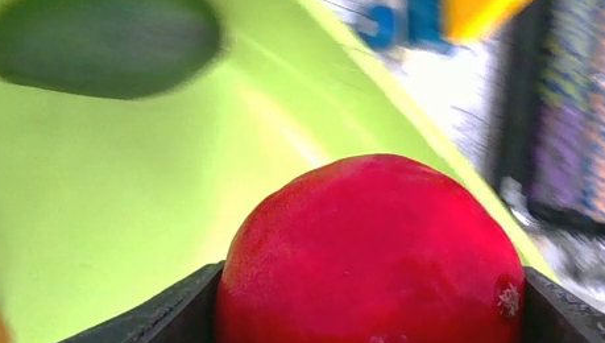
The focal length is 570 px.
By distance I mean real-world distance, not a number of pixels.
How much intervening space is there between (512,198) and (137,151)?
0.745 ft

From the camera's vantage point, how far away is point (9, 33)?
0.814 ft

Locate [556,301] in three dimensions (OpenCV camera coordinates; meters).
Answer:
(0.051, 0.026, 0.107)

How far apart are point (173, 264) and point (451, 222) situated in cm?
21.4

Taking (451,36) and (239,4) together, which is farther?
(451,36)

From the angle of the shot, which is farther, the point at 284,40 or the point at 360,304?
the point at 284,40

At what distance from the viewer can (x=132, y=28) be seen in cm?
25.3

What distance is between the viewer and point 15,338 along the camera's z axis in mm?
273

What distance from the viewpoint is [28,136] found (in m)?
0.28

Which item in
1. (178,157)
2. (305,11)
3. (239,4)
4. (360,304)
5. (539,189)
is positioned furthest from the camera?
(539,189)

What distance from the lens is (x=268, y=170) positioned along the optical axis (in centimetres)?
32.6

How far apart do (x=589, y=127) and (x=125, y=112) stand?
29.9 centimetres

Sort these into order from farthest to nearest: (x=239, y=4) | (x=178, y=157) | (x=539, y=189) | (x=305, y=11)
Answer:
(x=539, y=189), (x=178, y=157), (x=239, y=4), (x=305, y=11)

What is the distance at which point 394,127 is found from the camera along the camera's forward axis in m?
0.28

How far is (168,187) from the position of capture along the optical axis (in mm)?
305

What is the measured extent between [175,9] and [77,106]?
7.4 cm

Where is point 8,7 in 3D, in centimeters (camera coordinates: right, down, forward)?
(-11.9, -6.7, 25.3)

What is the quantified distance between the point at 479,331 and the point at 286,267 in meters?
0.04

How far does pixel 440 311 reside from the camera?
105mm

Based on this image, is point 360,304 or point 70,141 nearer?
point 360,304

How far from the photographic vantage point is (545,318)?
0.357 feet

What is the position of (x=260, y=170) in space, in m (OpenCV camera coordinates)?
(-0.022, 0.000, 0.324)
